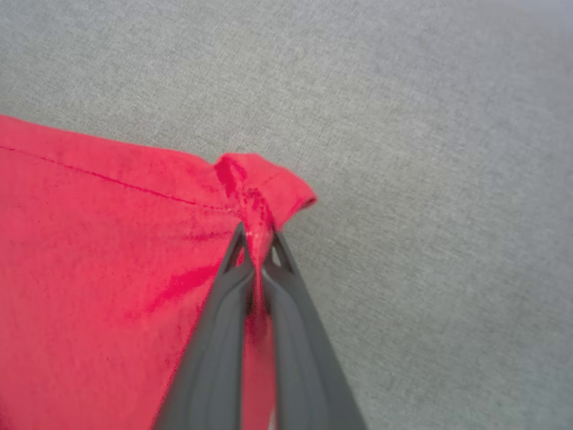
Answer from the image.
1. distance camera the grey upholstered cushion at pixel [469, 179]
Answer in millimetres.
192 millimetres
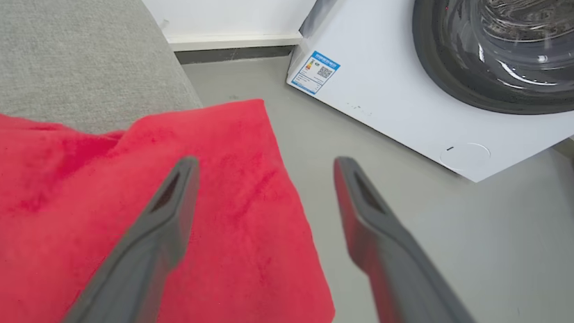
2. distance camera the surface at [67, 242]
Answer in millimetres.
129 millimetres
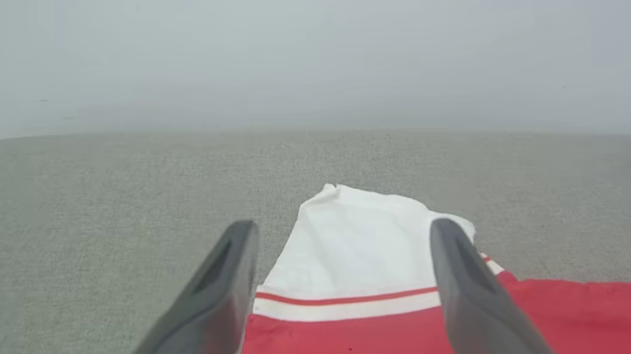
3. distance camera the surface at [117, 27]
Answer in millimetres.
595 millimetres
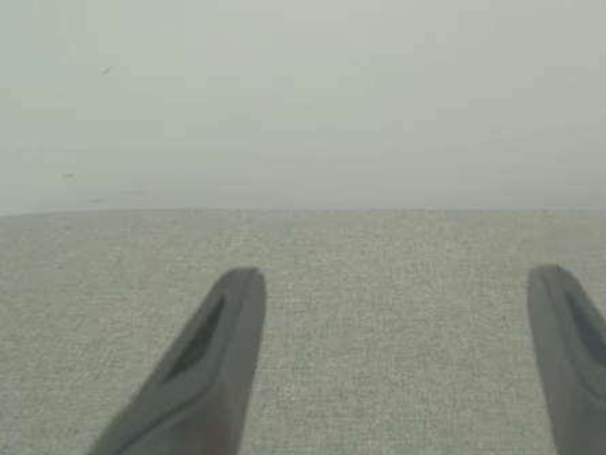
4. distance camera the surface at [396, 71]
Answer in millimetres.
626 millimetres
